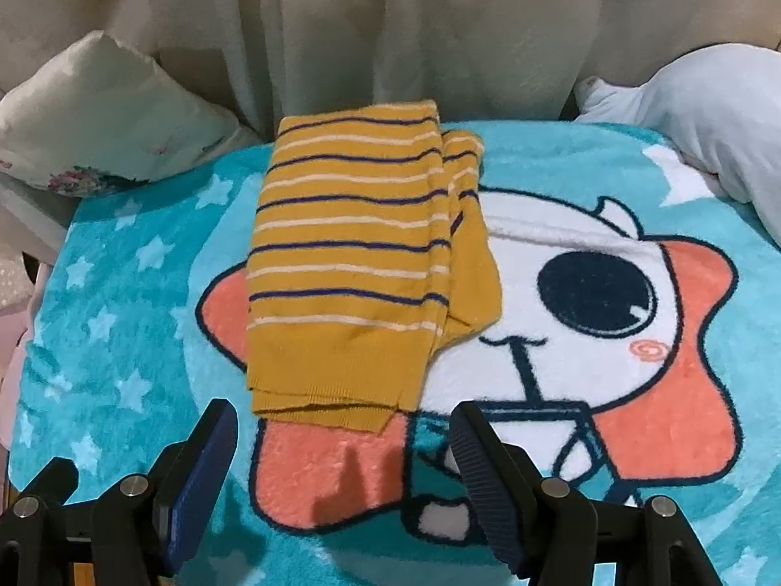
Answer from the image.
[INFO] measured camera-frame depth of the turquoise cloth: 0.371 meters
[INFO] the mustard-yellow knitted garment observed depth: 0.279 meters
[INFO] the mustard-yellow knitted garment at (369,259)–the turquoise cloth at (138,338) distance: 0.257 meters
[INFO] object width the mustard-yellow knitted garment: 0.189 meters
